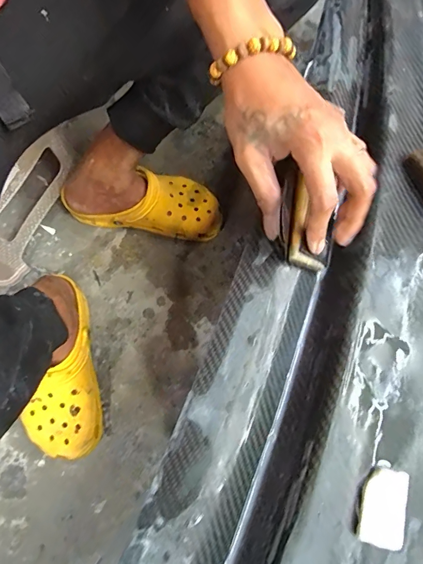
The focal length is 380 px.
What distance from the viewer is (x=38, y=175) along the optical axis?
67.6cm

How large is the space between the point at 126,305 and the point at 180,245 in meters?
0.136

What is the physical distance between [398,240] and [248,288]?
132 mm

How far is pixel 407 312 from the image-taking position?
29.8 centimetres

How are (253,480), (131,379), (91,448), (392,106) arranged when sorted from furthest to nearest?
1. (131,379)
2. (91,448)
3. (392,106)
4. (253,480)

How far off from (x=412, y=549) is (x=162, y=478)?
0.569 ft

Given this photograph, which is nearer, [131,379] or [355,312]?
[355,312]

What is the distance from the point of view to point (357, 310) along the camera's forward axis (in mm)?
289

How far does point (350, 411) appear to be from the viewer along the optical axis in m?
0.269

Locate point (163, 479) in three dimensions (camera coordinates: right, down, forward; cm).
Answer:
(-3.5, 14.3, 27.4)

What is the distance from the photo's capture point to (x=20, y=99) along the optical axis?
0.309 metres

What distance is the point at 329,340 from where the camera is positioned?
29.6 centimetres

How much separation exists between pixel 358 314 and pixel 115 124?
16.21 inches

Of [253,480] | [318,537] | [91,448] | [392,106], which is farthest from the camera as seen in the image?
[91,448]

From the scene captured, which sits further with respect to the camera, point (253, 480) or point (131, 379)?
point (131, 379)

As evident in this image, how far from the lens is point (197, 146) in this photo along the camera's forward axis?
71.3 cm

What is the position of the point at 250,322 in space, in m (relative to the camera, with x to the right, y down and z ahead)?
(0.032, 0.032, 0.304)

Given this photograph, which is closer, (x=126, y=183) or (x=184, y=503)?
(x=184, y=503)

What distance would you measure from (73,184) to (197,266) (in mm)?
233

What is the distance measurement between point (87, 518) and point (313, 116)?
1.885 feet

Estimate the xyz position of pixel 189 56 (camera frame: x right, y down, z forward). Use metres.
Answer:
(-0.025, -0.251, 0.419)

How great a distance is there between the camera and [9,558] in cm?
51.1

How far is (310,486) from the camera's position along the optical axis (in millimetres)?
254
